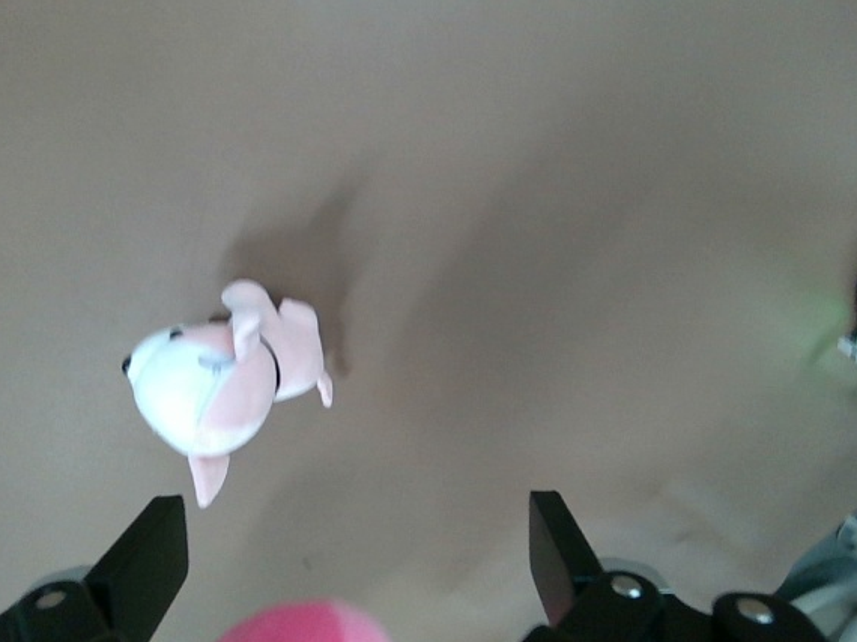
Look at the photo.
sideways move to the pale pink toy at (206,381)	Left: 12.4 cm
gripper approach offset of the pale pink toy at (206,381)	25.8 cm
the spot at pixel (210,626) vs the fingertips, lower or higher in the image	Lower
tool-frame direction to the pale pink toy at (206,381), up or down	Down
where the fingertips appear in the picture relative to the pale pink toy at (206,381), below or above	Below
